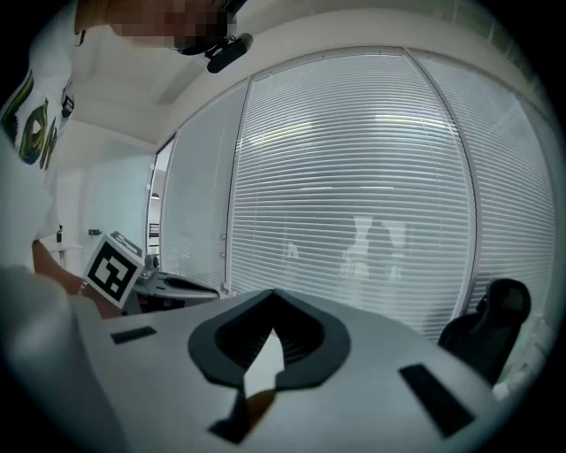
For this photo, is pixel <274, 203> or pixel <222, 148> closer to the camera? Answer in a sentence. Answer: For pixel <274, 203> versus pixel <222, 148>, closer to the camera is pixel <274, 203>.
Say which is nearer to the lens: pixel <351, 224> or pixel <292, 200>. Answer in a sentence. Answer: Between pixel <351, 224> and pixel <292, 200>, the lens is nearest to pixel <351, 224>.
Not the pixel distance, the real one: how far is pixel <222, 148> from pixel <292, 200>? (Unit: cm) Answer in a sentence. Answer: Measured point to point, pixel <222, 148> and pixel <292, 200> are 61.9 cm apart.
